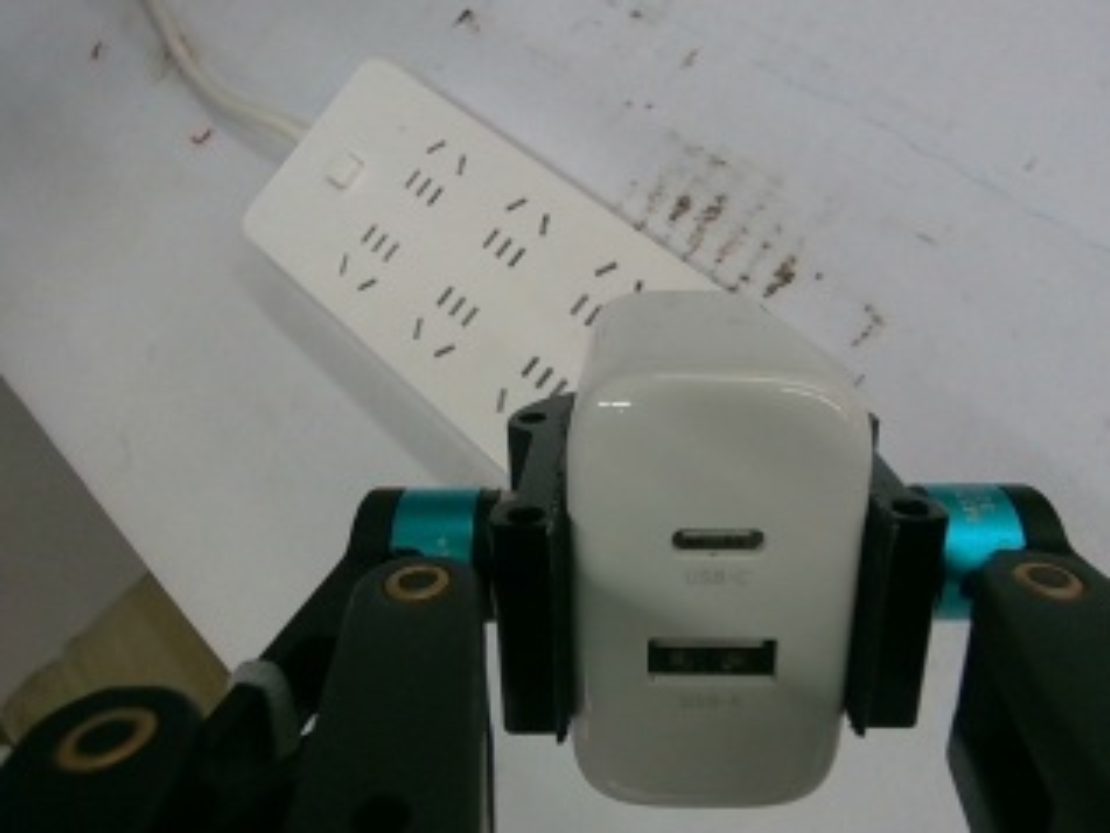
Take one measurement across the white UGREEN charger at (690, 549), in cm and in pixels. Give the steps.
True size ≈ 3.0 cm
Endpoints: (576, 549), (859, 549)
Size in pixels = 859 - 576 = 283 px
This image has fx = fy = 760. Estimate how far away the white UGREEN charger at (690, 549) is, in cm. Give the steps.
Depth = focal length × true size / size in pixels = 760 × 3.0 / 283 = 8.1 cm
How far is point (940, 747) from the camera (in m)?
0.214
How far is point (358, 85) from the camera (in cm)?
29.0
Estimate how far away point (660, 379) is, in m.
0.075
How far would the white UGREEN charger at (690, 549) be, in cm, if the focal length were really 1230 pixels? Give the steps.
Depth = focal length × true size / size in pixels = 1230 × 3.0 / 283 = 13.0 cm
